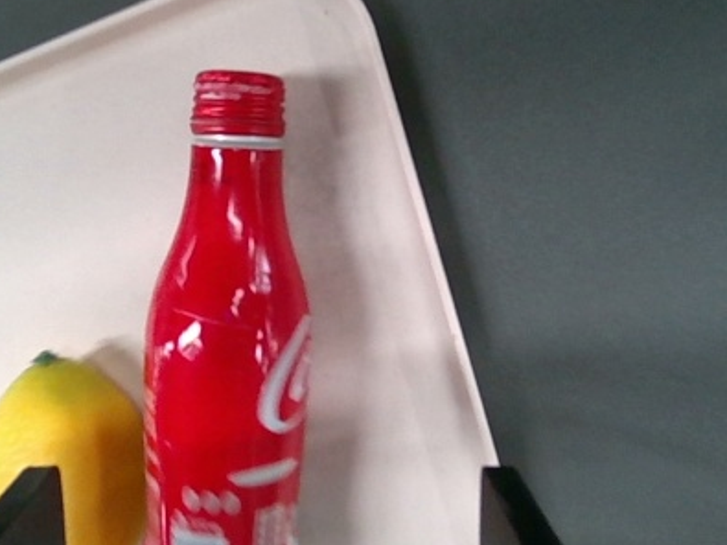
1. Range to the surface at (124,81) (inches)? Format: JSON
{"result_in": 9.0}
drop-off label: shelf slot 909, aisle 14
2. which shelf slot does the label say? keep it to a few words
shelf slot 909
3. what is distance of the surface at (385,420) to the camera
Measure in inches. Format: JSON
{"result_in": 9.1}
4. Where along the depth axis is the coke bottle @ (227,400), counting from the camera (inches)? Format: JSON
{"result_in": 7.5}
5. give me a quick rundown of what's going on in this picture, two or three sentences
a red coca-cola bottle and a yellow lemon-like fruit are on a pale tray. the tray sits on a plain dark grey surface that fills the right side. dark gripper fingertips poke in at the bottom, with nothing between them but open view of the items and tray.
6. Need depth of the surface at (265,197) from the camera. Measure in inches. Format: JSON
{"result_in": 7.6}
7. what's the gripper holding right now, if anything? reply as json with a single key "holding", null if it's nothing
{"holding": null}
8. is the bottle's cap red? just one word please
yes
